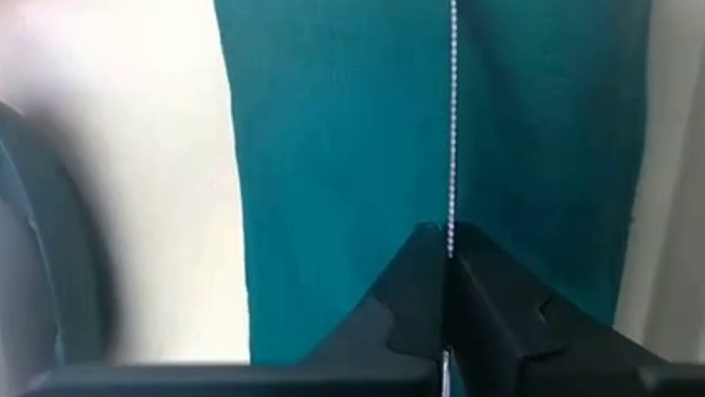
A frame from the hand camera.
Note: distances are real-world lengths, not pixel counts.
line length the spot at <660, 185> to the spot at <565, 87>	2.6 cm
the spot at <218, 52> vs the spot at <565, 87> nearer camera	the spot at <565, 87>
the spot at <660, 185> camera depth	9.7 cm
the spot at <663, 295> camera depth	9.5 cm
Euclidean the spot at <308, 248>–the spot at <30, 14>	24.5 cm
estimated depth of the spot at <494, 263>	8.4 cm
